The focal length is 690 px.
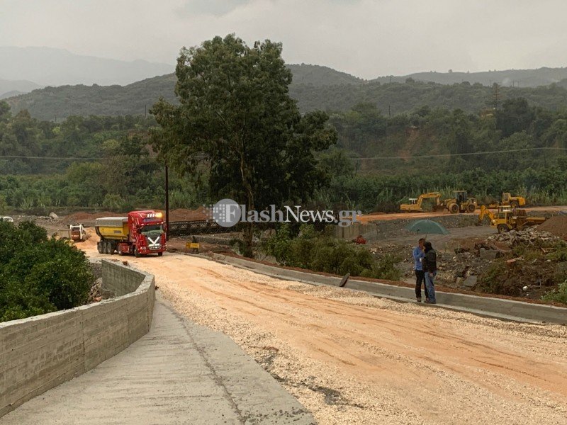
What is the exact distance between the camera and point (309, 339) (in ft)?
47.5

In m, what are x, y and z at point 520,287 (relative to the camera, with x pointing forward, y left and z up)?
(27.83, -9.63, -3.07)

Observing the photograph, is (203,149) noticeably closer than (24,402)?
No

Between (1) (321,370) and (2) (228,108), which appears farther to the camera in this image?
(2) (228,108)

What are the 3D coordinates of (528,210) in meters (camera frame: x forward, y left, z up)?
(75.69, -27.05, 0.20)

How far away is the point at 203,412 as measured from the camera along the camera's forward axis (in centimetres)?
904

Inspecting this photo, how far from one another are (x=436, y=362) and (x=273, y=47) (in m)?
35.5

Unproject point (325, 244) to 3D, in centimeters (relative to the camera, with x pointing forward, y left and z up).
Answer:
(3272, -201, -151)

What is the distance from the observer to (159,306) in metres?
22.0

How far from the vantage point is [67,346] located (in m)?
10.8

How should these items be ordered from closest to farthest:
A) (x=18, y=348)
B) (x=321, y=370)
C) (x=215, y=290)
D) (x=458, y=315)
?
(x=18, y=348), (x=321, y=370), (x=458, y=315), (x=215, y=290)

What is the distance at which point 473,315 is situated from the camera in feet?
56.2

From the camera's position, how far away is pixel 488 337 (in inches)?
562

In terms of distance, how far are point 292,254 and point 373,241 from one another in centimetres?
2639

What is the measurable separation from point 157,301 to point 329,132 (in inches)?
960

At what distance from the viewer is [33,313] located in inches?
835

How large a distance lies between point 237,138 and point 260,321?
1126 inches

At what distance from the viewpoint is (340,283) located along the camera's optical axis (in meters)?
24.6

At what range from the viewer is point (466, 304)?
18.5 metres

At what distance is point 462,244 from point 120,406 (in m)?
43.6

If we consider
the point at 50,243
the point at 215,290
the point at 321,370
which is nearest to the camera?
the point at 321,370

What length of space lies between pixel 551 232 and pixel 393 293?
109ft
